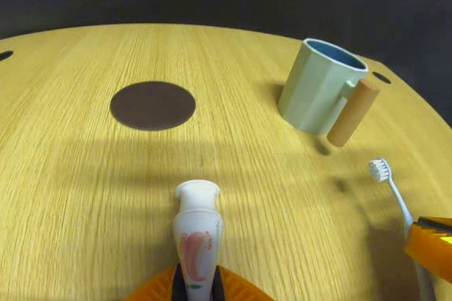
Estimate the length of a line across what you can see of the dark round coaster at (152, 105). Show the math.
True span ≈ 9.8 cm
Edges: (110, 105), (196, 105)
Span in the image = 196 - 110 = 86 px
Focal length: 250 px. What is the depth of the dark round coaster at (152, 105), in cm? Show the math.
Depth = focal length · true span / span in the image = 250 · 9.8 / 86 = 28.5 cm
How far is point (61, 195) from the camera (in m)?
0.185
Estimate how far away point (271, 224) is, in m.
0.188
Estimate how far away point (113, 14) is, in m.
0.455
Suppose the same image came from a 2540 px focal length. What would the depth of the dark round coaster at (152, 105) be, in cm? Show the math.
Depth = focal length · true span / span in the image = 2540 · 9.8 / 86 = 289.4 cm
